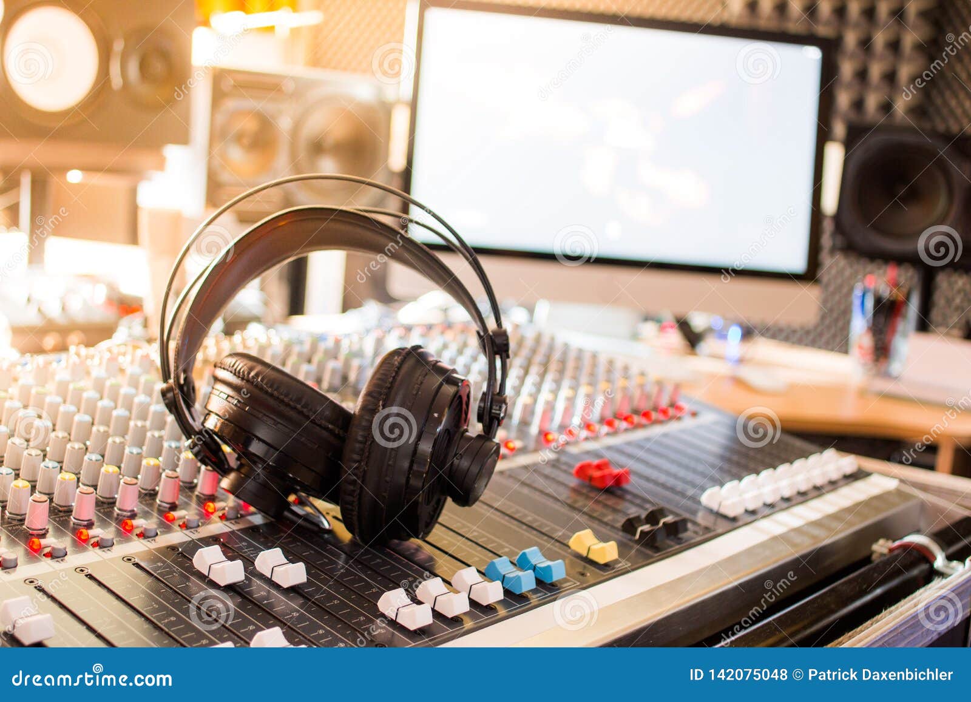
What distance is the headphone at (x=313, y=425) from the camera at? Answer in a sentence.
The camera sees the headphone at (x=313, y=425) at a depth of 71.4 centimetres.

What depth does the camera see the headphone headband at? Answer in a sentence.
The headphone headband appears at a camera distance of 75.2 centimetres.

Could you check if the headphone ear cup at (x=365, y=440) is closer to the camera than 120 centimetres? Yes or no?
Yes

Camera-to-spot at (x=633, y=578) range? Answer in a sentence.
The spot at (x=633, y=578) is at a depth of 74.3 centimetres.

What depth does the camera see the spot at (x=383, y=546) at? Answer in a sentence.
The distance from the camera to the spot at (x=383, y=546) is 73.5 centimetres.

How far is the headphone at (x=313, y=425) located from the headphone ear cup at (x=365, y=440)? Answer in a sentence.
The vector from the headphone at (x=313, y=425) to the headphone ear cup at (x=365, y=440) has a length of 3.0 centimetres.

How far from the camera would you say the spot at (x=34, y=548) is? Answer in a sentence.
From where the picture was taken, the spot at (x=34, y=548) is about 67.7 centimetres away.

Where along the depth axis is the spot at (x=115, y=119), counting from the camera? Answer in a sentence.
The estimated depth of the spot at (x=115, y=119) from the camera is 96.1 centimetres.

